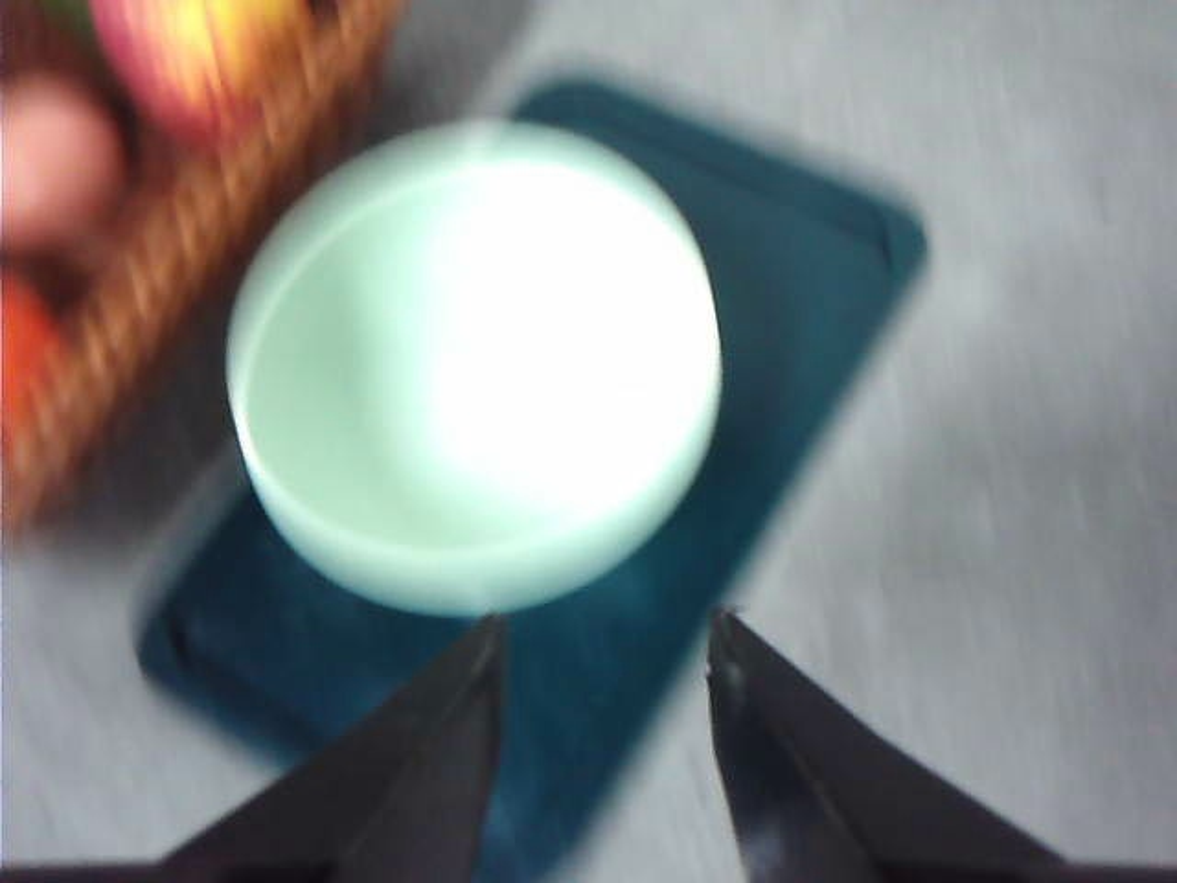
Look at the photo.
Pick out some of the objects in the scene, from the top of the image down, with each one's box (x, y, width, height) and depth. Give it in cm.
brown wicker basket: [0, 0, 406, 528], 23.1 cm
red yellow apple: [90, 0, 221, 145], 26.4 cm
dark teal tray: [142, 83, 781, 798], 27.9 cm
light green bowl: [228, 123, 493, 491], 26.5 cm
red tomato: [0, 270, 61, 166], 26.1 cm

